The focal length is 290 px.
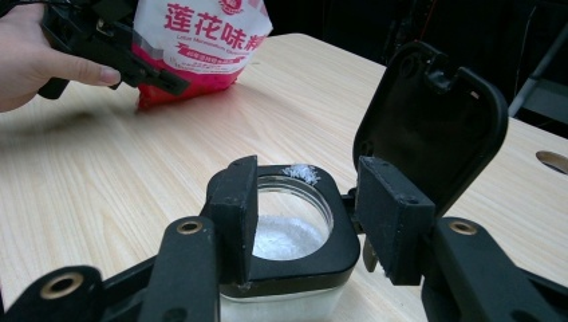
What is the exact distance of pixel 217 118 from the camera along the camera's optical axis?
367mm

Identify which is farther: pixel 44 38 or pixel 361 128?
pixel 44 38

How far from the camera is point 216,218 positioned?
0.073 meters

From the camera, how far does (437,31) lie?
174.4cm

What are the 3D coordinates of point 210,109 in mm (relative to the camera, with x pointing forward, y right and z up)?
(383, -95, 67)

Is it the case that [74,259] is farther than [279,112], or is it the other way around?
[279,112]

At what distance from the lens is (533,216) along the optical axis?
283 mm

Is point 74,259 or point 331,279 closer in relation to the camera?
point 331,279

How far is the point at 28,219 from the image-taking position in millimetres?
228

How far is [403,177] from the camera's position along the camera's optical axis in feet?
0.282

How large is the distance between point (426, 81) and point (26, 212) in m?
0.299

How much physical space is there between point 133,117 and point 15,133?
0.115 metres

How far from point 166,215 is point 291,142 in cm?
15.9

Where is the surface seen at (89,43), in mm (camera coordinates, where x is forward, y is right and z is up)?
(258, -174, 104)

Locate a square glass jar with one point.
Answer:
[288,232]

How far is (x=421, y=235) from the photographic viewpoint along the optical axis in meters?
0.073

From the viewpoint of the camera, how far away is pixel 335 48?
0.625 m

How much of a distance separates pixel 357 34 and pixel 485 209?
1.465 m
